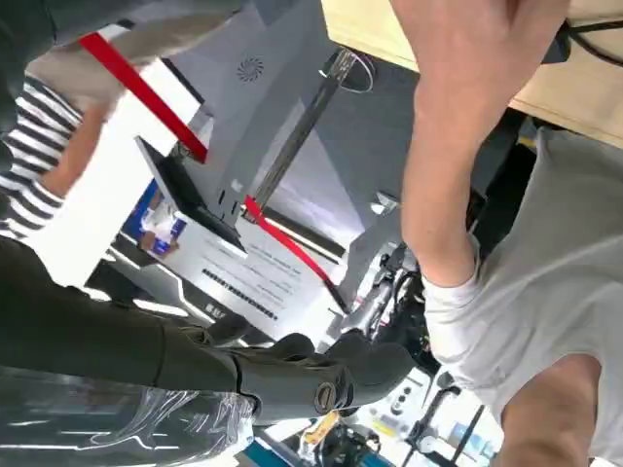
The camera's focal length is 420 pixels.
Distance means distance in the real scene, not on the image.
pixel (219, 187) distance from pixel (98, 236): 2.76 meters
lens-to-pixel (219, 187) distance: 1.31 meters
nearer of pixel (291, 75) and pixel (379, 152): Pixel (291, 75)
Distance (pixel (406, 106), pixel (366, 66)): 0.31 meters
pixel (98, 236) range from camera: 3.58 meters
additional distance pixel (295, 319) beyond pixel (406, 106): 5.30 meters
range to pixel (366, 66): 2.04 meters
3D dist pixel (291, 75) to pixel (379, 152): 1.56 meters
